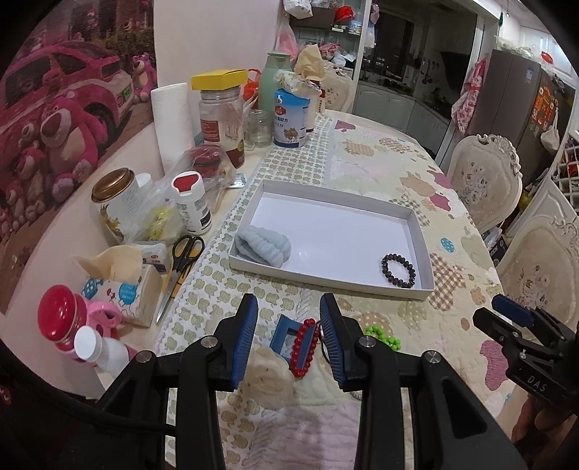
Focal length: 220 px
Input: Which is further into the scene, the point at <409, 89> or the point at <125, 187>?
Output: point at <409, 89>
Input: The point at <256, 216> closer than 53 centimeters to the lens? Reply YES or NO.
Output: YES
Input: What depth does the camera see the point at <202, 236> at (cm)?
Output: 38.5
